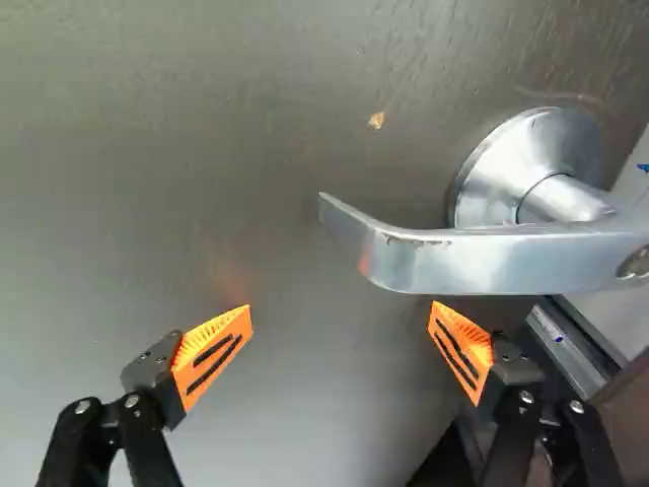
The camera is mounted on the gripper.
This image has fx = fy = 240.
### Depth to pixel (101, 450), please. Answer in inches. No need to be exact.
4 inches

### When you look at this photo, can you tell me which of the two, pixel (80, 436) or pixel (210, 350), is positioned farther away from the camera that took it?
Pixel (210, 350)

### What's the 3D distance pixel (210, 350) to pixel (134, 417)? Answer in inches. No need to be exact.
2 inches

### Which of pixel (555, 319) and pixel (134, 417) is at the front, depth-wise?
Pixel (134, 417)

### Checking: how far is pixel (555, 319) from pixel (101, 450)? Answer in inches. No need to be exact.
27 inches

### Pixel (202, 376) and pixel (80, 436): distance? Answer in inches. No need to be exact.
2 inches

